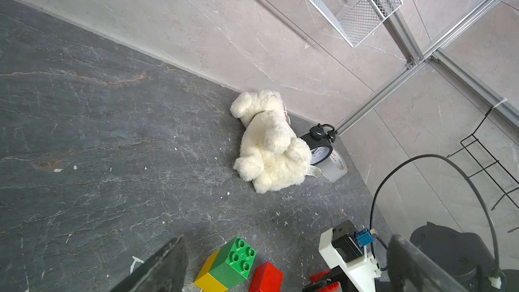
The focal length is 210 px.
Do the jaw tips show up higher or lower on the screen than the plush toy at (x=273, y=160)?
The jaw tips are lower in the photo.
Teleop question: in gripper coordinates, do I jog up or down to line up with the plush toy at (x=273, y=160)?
To aim directly at the plush toy at (x=273, y=160), the end effector must shift, in its own frame, down.
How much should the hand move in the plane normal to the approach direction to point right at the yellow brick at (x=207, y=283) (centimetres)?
Getting the TCP in line with the yellow brick at (x=207, y=283) takes 10 cm to the left and 18 cm down.
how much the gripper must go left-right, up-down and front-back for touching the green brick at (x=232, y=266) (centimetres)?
The end effector reaches the green brick at (x=232, y=266) with its fingertips after moving 6 cm to the left, 14 cm down and 8 cm forward.
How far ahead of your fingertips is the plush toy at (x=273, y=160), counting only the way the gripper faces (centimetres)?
Along the tool axis, the plush toy sits beyond the tool tip by 29 cm.
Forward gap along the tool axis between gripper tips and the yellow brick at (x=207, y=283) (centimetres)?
Moving straight along its axis, the tool tip reaches the level of the yellow brick at (x=207, y=283) after 9 cm.
